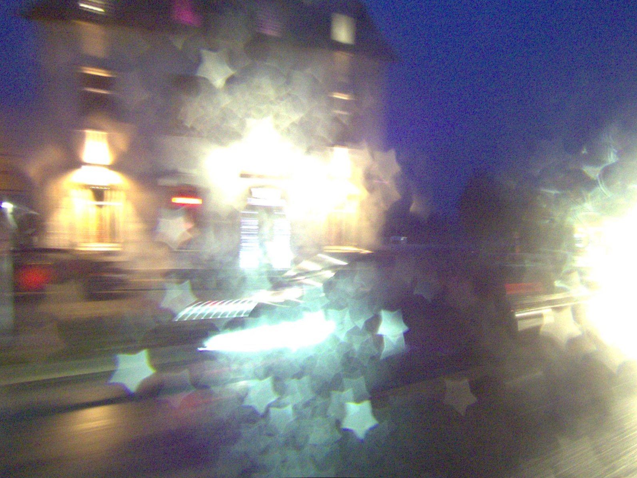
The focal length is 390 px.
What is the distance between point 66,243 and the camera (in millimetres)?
14624

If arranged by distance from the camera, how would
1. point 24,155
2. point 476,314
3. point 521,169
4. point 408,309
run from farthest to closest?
point 521,169
point 24,155
point 476,314
point 408,309

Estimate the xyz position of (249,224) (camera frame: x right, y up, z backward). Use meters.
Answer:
(-2.74, 0.56, -15.73)

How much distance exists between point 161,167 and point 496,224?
3285 cm

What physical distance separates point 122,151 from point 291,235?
7.00 metres

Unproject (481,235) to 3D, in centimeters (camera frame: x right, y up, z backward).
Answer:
(1483, 32, -3513)

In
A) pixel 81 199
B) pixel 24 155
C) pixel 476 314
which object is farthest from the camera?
pixel 81 199

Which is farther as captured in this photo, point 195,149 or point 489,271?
point 195,149

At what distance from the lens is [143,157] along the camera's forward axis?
49.1 feet

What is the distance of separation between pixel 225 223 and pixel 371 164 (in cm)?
650

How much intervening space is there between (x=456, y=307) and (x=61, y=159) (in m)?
15.3

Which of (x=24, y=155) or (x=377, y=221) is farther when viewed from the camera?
(x=377, y=221)

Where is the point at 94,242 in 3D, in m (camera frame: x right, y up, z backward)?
(-8.42, -0.14, -14.95)

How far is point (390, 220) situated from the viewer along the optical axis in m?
16.7

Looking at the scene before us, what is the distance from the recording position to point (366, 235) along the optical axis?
16.8 m

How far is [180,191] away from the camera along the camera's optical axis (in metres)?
15.4

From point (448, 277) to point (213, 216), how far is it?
12.7m

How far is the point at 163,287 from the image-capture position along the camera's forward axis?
13447 millimetres

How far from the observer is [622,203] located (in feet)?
168

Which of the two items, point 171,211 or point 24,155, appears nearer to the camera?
point 24,155

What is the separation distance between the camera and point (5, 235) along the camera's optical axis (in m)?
4.85

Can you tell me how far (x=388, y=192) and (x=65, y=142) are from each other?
12399 millimetres

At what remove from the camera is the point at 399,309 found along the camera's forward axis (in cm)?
373
